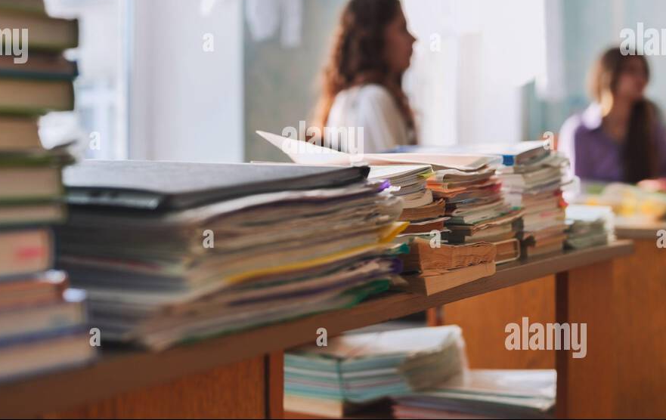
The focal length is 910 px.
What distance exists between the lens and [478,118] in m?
5.10

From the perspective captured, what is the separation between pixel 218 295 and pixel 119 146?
261 cm

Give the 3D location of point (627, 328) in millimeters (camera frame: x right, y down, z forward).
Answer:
(749, 303, 2330)

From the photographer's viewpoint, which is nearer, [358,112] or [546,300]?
[546,300]

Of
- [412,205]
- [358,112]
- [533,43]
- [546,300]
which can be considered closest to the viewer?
[412,205]

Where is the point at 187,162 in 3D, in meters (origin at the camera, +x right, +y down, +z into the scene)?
(-0.14, -0.04, 0.84)

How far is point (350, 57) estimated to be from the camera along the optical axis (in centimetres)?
279

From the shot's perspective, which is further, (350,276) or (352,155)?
(352,155)

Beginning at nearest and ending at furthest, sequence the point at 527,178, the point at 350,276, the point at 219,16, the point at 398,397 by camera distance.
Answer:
1. the point at 350,276
2. the point at 527,178
3. the point at 398,397
4. the point at 219,16

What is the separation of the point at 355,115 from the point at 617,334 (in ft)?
3.12

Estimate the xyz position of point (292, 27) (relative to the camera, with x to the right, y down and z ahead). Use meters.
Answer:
(-0.15, -0.69, 3.39)

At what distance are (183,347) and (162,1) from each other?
2777mm

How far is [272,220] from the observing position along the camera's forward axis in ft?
2.29

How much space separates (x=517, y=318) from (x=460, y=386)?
0.58 metres

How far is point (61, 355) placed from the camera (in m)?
0.55

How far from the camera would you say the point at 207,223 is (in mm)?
634

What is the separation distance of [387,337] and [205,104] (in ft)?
6.28

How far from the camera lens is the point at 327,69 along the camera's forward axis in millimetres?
2861

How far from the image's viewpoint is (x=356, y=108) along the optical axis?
2.68 m

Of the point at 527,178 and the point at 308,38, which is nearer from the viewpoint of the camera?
the point at 527,178

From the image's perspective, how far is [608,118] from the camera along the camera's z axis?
12.5ft

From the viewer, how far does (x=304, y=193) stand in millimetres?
722

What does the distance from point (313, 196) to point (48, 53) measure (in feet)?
0.81
